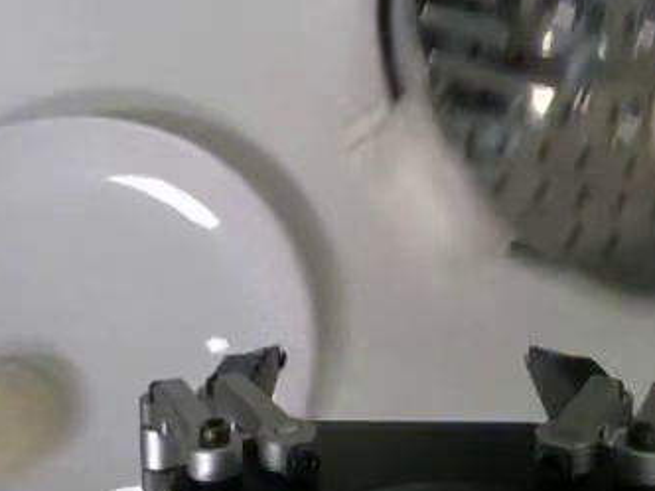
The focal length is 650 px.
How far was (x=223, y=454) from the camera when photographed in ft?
0.481

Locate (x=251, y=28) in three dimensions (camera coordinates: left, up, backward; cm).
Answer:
(5.5, 15.9, -47.0)

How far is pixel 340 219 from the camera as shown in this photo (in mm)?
496

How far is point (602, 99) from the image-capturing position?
1.137ft

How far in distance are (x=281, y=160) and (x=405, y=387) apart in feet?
0.672

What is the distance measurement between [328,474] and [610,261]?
0.255 meters

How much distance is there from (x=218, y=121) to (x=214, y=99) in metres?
0.016

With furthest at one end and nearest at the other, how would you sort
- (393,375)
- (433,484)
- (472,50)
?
(393,375), (472,50), (433,484)

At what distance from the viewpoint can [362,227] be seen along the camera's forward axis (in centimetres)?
49.8

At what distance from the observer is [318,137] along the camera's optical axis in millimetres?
486

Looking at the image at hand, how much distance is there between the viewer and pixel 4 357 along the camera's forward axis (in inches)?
19.11

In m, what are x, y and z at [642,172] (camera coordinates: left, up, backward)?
(-0.179, 0.041, -0.351)

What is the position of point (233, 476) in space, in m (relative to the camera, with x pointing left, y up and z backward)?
(0.020, -0.051, -0.148)

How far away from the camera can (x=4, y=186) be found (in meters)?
0.459

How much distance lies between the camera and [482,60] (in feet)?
1.111

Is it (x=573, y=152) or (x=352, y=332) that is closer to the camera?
(x=573, y=152)

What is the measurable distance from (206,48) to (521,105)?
0.240 metres

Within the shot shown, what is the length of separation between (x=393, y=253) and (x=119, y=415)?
238 millimetres

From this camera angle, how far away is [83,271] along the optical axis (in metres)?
0.480

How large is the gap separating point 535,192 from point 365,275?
0.598ft

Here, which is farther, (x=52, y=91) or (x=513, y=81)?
(x=52, y=91)

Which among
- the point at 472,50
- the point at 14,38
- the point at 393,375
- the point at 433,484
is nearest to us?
the point at 433,484

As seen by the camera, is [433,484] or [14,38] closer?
[433,484]
